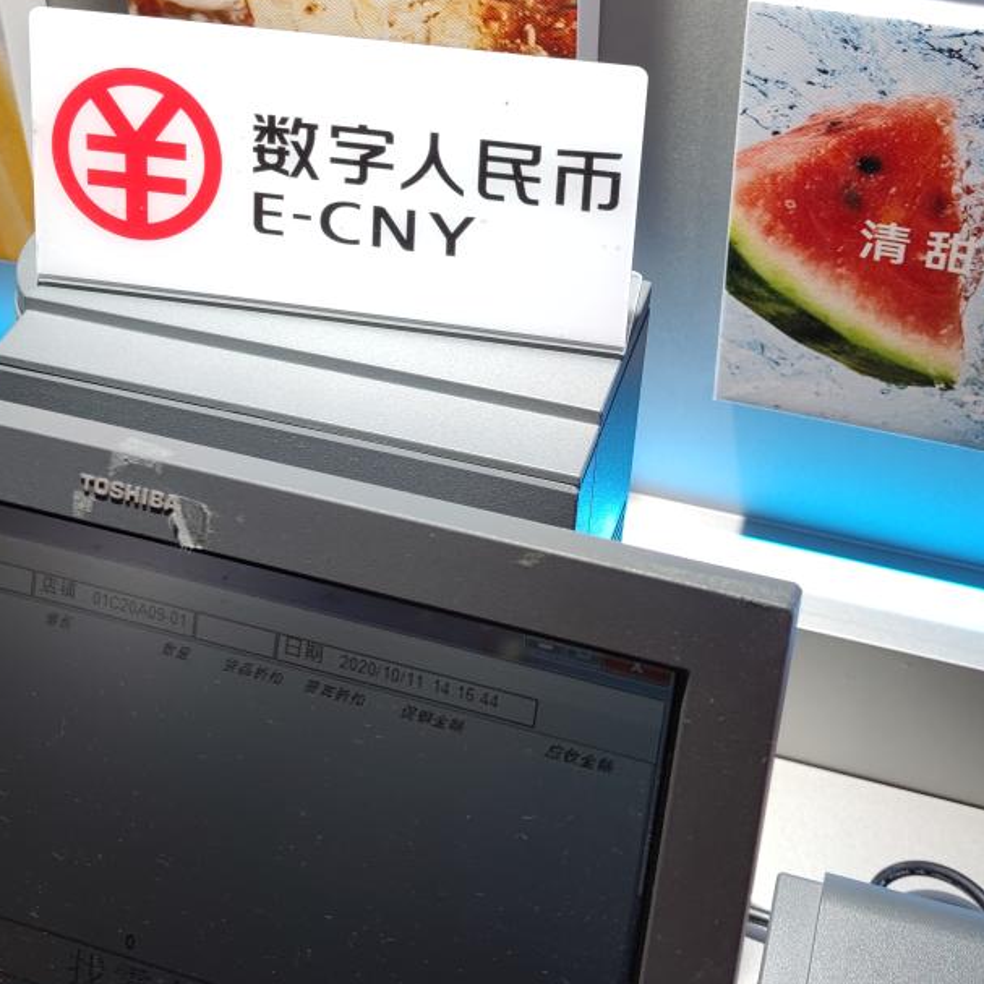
Q: What is the longest measurement of the grey electronic device located at <342, 397>? Roughly is fine.
A: Approximately 0.22 meters
